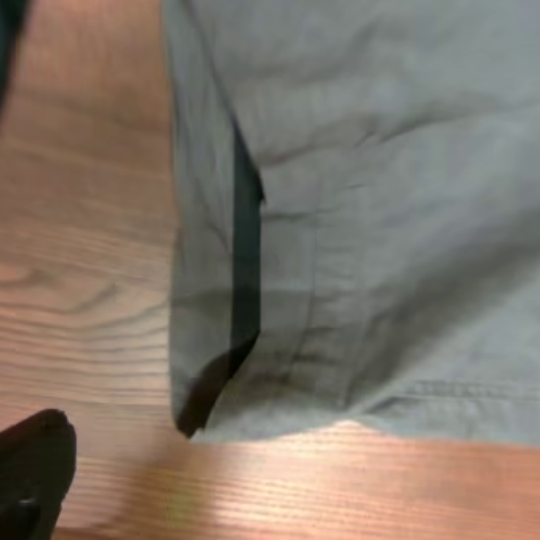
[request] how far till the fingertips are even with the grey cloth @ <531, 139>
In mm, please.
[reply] around 176 mm
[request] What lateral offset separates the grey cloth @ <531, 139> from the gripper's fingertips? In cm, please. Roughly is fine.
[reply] 10 cm right
